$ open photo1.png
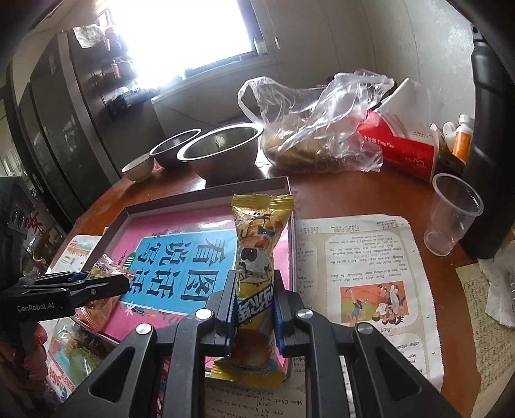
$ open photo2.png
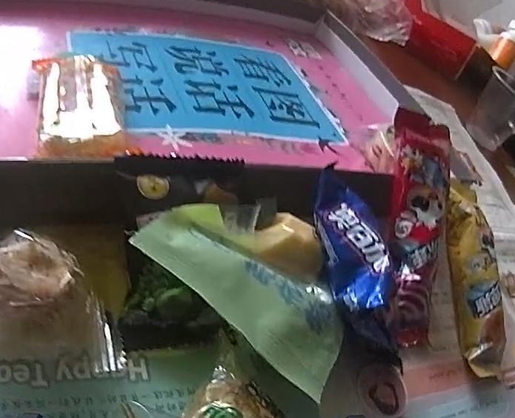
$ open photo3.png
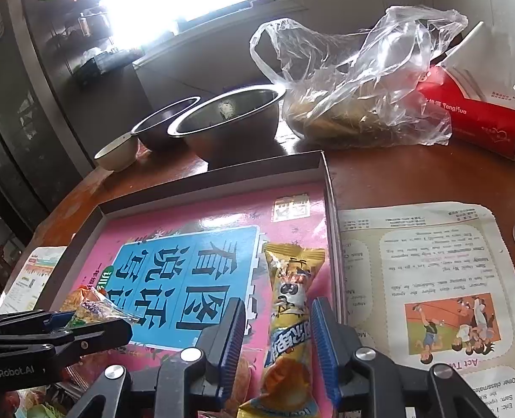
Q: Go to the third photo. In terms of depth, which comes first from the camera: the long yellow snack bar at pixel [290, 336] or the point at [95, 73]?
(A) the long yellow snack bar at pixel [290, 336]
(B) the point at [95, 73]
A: A
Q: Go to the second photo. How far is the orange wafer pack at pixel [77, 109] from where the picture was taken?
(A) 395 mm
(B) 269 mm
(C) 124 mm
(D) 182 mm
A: D
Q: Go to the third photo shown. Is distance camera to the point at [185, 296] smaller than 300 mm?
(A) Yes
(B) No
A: A
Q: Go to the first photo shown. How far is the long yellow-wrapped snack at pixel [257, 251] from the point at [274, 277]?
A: 17 mm.
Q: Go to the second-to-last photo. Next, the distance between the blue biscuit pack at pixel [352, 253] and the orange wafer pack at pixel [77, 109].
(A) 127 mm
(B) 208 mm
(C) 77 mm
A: A
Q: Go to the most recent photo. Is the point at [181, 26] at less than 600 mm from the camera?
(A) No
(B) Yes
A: A
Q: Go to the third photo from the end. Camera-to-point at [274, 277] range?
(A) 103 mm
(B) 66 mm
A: A
